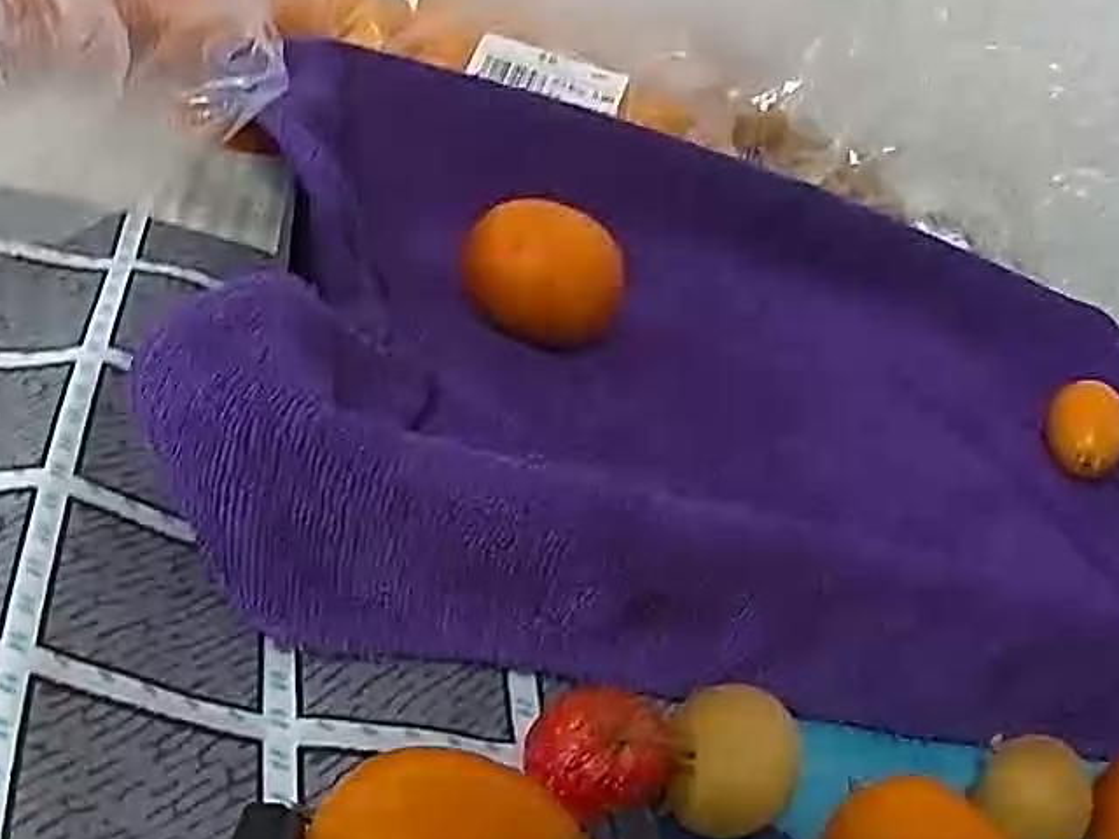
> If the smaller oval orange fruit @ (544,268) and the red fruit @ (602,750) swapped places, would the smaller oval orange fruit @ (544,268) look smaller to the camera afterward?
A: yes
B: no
B
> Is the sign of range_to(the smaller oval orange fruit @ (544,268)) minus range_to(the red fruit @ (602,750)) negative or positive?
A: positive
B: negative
A
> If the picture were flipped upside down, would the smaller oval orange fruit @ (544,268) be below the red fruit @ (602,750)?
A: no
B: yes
B
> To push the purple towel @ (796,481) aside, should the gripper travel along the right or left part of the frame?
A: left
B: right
B
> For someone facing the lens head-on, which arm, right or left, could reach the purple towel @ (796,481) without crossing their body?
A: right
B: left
B
